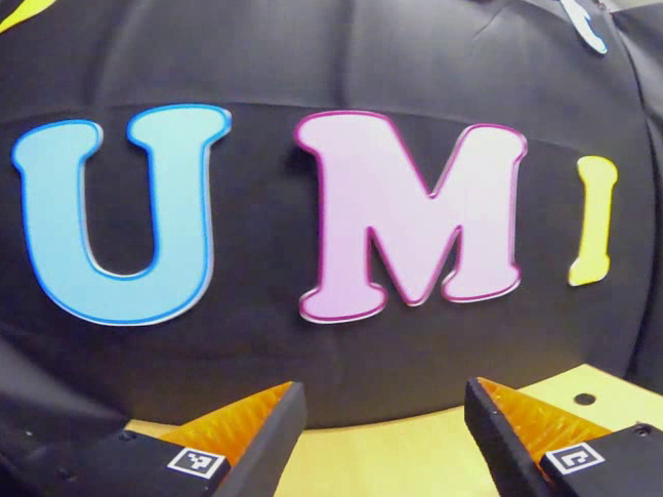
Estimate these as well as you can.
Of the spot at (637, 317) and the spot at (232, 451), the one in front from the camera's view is the spot at (232, 451).
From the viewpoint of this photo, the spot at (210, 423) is 10 cm away.
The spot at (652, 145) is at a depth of 39 cm.
